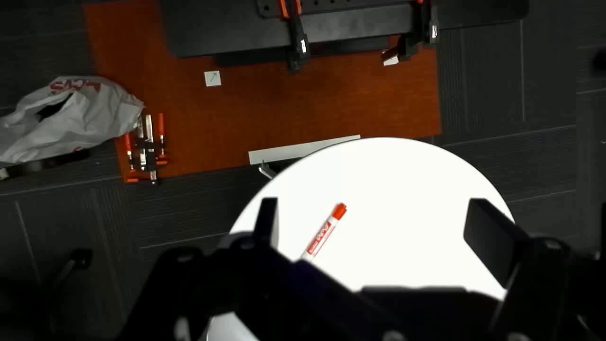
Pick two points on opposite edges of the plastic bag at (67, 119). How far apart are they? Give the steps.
Physical size: about 21.8 cm
Edge pixels: (57, 78), (76, 150)
Size in pixels = sqrt((76 - 57)^2 + (150 - 78)^2) = 74 px
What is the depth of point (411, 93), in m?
1.322
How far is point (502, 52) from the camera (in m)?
1.352
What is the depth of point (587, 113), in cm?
144.8
